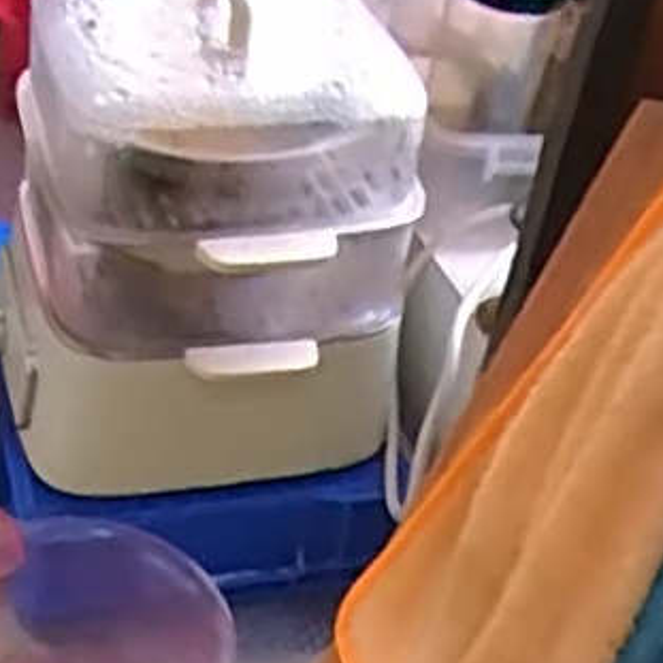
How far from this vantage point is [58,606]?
2.721 ft

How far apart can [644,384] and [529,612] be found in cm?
10.2

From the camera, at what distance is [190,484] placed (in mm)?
822

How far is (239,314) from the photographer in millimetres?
764

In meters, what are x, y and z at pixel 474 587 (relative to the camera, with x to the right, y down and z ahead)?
(0.064, 0.114, 0.593)

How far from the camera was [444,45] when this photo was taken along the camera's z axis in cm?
94.2

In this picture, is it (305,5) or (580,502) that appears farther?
(305,5)

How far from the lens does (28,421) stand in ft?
2.638

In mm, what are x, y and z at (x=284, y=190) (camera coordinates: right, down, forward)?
(-26, -77, 722)

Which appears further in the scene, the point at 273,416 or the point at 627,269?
the point at 273,416

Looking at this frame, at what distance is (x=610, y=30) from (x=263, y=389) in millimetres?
295

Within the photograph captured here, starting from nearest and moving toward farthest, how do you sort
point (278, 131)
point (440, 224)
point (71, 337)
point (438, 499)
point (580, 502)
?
point (580, 502) → point (438, 499) → point (278, 131) → point (71, 337) → point (440, 224)

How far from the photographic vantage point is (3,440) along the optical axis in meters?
0.826

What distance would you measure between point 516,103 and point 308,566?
0.338m

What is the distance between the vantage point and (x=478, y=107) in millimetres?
907

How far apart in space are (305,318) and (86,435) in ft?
0.497

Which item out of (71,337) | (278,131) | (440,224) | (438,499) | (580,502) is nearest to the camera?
(580,502)

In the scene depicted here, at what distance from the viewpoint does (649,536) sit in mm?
461

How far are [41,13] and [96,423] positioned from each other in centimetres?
24.5

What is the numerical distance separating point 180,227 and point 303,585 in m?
0.286

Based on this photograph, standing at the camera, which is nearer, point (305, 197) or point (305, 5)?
point (305, 197)

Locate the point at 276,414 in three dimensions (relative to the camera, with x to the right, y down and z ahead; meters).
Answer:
(-0.034, 0.050, 0.796)

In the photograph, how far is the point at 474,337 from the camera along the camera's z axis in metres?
0.725
